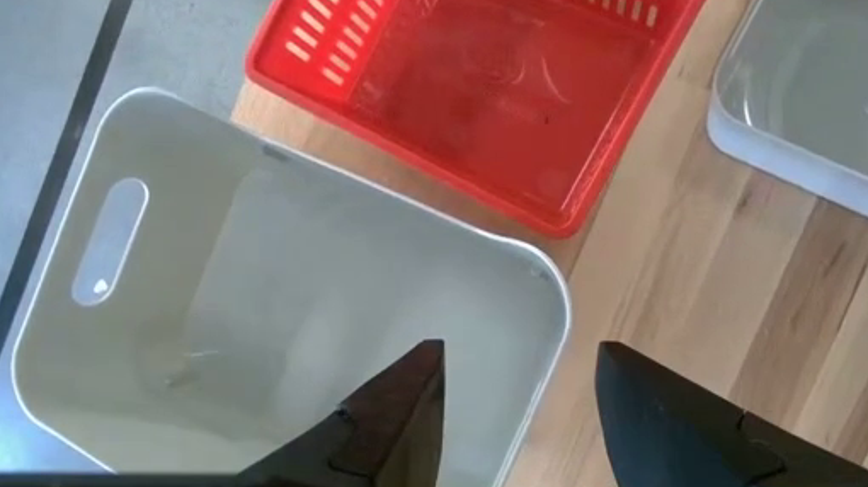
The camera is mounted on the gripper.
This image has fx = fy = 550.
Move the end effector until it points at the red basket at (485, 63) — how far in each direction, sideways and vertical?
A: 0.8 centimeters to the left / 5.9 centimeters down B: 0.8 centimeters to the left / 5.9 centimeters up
B
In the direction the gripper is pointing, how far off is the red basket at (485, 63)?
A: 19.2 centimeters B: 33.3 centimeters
A
